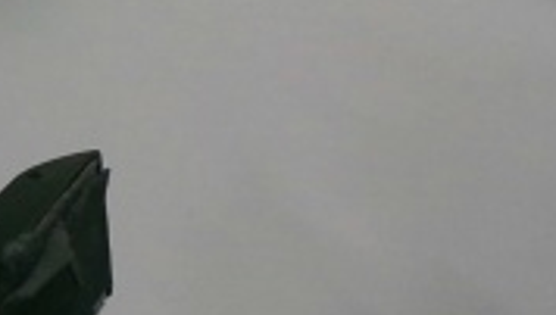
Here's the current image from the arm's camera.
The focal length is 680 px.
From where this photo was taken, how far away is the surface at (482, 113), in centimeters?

19.4 cm

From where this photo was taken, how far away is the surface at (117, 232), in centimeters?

19.8 cm

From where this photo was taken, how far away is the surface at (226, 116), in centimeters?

21.4 cm

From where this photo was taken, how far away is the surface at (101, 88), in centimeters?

23.1 cm

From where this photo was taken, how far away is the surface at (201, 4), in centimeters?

24.5 cm

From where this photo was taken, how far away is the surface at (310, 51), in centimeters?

22.2 cm

